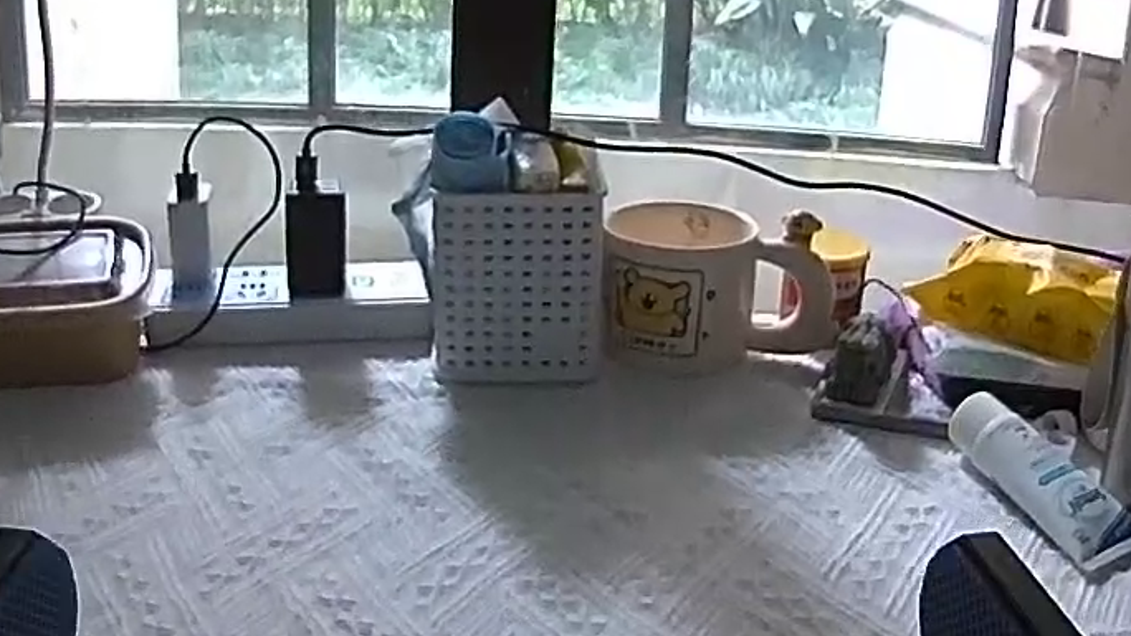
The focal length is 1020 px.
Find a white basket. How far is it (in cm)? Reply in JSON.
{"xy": [511, 286], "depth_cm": 55.9}
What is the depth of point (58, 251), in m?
0.579
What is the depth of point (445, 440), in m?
0.518
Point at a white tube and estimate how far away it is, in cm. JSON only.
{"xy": [999, 443], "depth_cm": 45.1}
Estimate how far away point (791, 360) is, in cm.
59.7
